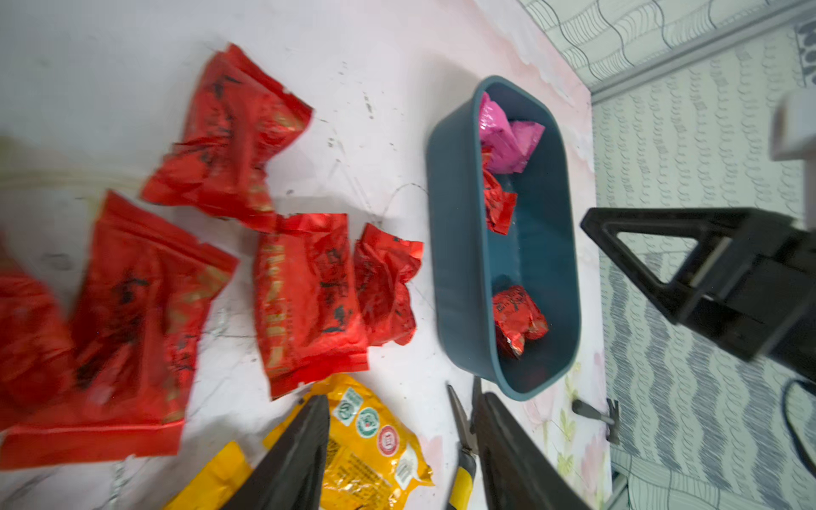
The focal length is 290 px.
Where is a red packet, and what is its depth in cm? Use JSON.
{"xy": [310, 328], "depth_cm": 15.0}
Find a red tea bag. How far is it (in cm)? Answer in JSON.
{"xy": [386, 257], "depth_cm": 18.8}
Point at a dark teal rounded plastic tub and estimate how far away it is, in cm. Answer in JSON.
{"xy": [483, 261], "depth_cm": 20.6}
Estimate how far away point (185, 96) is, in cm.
15.4
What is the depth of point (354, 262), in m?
0.19
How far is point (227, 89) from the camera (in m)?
0.13
